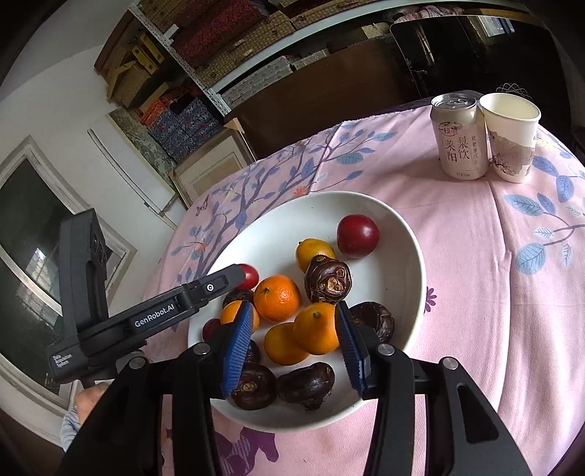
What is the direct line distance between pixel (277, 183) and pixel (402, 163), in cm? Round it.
Around 24 cm.
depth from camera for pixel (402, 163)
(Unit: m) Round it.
Around 0.27 m.
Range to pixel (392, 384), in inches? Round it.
Around 2 in.
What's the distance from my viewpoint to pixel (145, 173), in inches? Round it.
Around 47 in.
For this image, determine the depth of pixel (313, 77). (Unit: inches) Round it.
Around 31 in.
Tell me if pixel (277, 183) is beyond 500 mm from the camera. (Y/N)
N.
